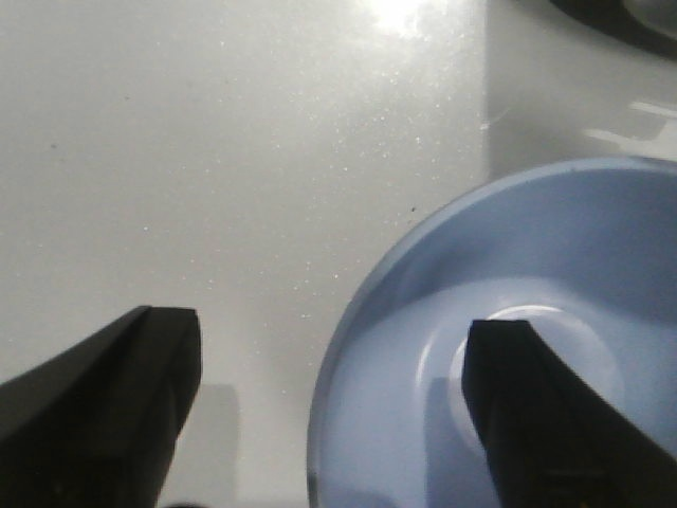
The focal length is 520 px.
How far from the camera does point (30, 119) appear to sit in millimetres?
188

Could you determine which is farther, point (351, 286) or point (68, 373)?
point (351, 286)

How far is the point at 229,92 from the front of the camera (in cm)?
18.5

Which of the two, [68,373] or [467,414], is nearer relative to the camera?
[68,373]

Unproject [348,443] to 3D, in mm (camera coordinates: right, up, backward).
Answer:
(2, -55, -134)

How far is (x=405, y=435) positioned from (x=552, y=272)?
2.73 inches

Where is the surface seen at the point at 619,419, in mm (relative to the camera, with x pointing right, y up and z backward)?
(42, -29, -79)

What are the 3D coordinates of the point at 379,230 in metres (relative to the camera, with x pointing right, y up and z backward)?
(0.014, 0.000, -0.179)

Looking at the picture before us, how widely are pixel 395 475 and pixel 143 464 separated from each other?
0.095 metres

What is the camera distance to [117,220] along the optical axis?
185 millimetres

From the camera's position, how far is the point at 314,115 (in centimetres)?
18.3

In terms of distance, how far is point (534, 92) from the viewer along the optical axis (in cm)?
17.5

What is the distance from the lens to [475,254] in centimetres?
15.2

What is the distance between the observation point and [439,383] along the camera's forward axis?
0.170 metres

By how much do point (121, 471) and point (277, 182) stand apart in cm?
12.3

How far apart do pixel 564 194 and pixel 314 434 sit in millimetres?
86

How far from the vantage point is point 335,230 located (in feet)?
0.591

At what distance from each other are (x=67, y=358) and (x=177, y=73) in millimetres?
127

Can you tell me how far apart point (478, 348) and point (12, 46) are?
193 millimetres

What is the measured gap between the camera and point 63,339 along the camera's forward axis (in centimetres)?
18.4

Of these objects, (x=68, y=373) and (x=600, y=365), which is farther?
(x=600, y=365)
